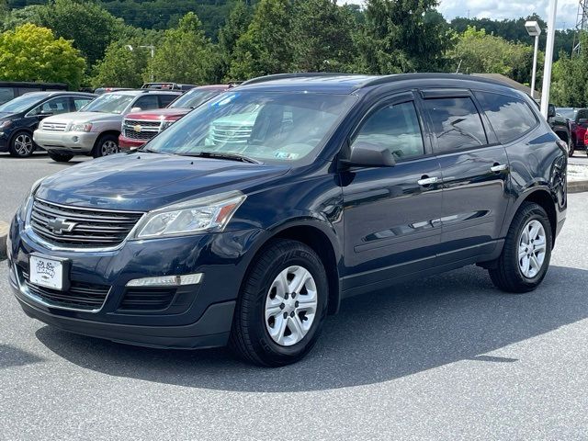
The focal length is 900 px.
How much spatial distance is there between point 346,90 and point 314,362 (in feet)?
6.34

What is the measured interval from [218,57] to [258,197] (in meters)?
76.3

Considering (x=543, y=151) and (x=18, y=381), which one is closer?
(x=18, y=381)

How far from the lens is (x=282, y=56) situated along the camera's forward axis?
71.4 m

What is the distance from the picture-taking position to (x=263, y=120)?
244 inches

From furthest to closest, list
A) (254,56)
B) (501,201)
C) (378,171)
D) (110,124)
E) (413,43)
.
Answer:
(254,56) > (413,43) > (110,124) > (501,201) > (378,171)

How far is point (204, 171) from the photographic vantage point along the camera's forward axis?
551cm

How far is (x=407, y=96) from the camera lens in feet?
21.4

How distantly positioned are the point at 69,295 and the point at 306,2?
6075 centimetres

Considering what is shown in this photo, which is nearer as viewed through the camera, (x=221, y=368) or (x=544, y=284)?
(x=221, y=368)

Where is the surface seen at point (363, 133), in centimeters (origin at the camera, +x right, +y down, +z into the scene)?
(47, -59, 607)

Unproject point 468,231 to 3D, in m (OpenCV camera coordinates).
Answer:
(1.32, 0.09, 6.85)

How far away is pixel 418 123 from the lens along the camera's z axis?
653 cm

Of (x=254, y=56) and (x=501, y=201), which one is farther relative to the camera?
(x=254, y=56)

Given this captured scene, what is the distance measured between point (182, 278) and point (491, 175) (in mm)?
3111

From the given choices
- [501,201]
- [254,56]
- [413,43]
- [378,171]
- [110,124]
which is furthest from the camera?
[254,56]

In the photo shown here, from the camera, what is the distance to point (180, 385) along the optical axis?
4.99m

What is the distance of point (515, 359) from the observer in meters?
5.67

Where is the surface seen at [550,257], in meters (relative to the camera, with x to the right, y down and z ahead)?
(2.48, 0.36, 8.69)

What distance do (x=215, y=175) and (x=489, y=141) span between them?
2762mm

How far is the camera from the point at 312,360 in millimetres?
5566

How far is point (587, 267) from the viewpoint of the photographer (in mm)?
8789

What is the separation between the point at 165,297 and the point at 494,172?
322 centimetres
